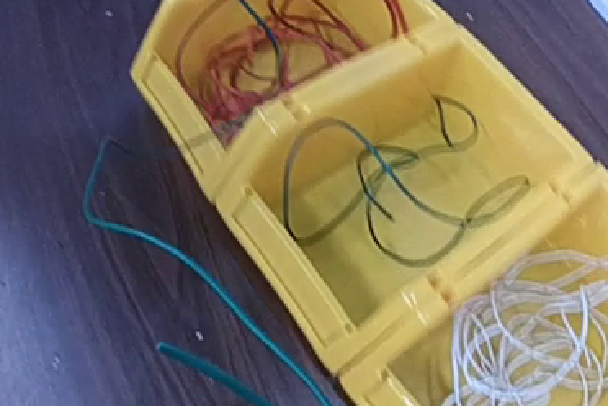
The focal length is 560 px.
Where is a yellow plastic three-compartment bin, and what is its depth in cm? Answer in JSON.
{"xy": [375, 316], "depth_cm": 25.5}
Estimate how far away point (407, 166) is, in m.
0.368
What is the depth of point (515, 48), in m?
0.436
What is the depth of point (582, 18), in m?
0.465
